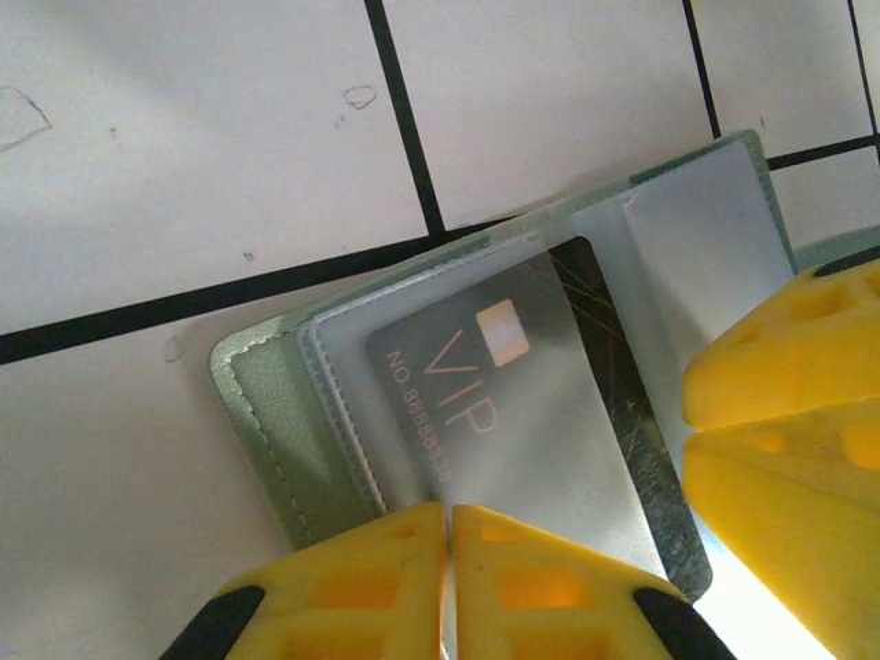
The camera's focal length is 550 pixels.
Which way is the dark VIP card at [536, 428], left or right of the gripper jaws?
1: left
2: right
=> 2
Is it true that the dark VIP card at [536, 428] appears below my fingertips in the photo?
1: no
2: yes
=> 1
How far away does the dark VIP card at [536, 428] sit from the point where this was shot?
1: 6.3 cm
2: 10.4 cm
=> 2
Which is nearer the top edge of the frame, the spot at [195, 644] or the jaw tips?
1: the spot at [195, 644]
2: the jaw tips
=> 2
